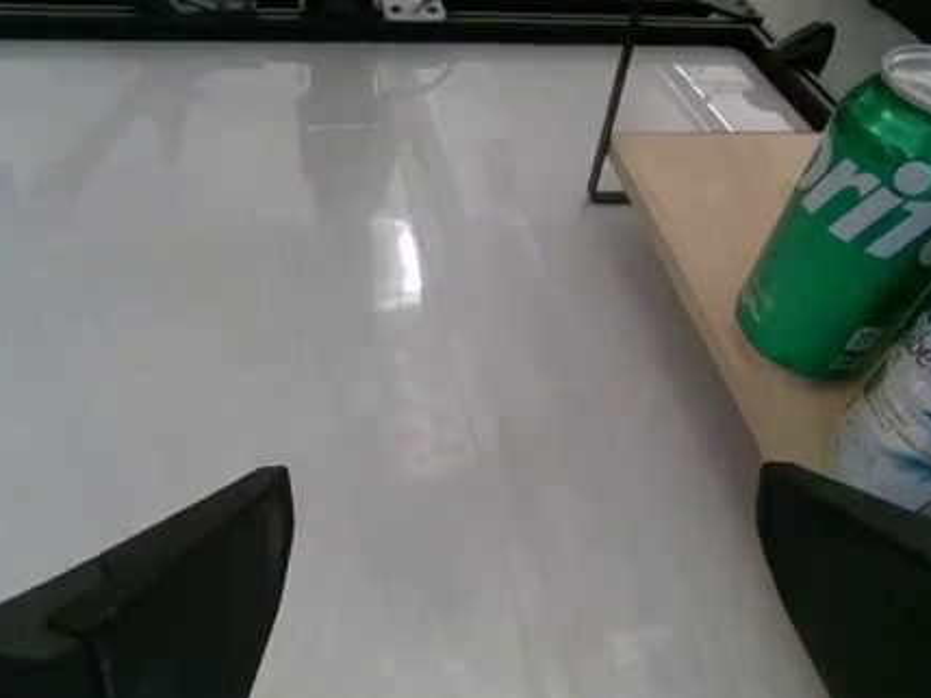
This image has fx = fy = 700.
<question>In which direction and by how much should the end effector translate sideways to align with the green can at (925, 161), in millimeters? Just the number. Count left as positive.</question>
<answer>-143</answer>
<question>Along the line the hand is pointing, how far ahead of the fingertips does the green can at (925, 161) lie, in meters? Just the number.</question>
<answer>0.145</answer>
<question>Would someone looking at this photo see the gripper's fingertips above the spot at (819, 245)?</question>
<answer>no</answer>
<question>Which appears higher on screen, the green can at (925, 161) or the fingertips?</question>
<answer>the green can at (925, 161)</answer>
